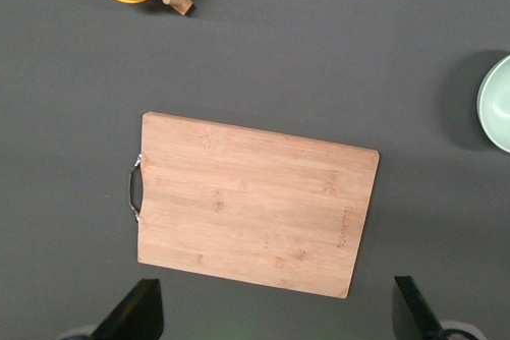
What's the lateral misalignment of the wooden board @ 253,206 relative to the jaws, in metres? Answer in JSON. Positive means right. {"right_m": -0.062}
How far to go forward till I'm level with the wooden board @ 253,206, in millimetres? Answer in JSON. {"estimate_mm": 406}
